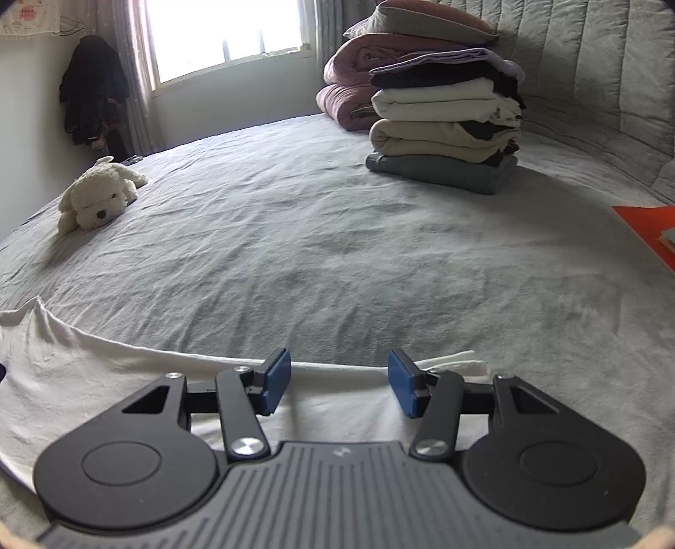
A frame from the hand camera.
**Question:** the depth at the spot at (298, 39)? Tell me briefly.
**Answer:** Somewhere near 203.4 centimeters.

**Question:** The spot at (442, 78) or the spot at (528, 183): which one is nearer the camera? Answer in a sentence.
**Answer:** It looks like the spot at (442, 78) is nearer.

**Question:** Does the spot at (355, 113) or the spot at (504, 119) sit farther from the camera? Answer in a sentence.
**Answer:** I think the spot at (355, 113).

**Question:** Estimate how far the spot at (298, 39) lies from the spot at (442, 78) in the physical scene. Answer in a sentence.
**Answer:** It comes to 250.4 centimeters.

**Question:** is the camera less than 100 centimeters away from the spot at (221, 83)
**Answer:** No

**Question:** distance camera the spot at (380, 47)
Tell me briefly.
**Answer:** 75.2 centimeters.

